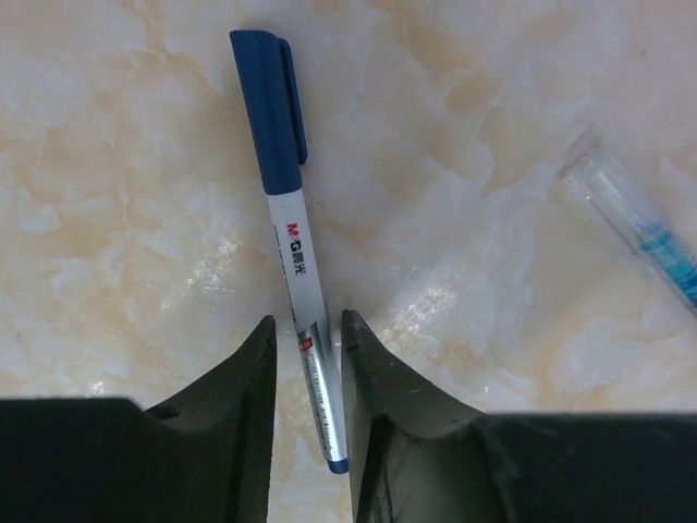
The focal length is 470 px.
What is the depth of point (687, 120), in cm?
13.1
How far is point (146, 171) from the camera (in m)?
0.136
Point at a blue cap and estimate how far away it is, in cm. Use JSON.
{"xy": [261, 49], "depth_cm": 11.4}
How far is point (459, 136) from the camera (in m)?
0.133
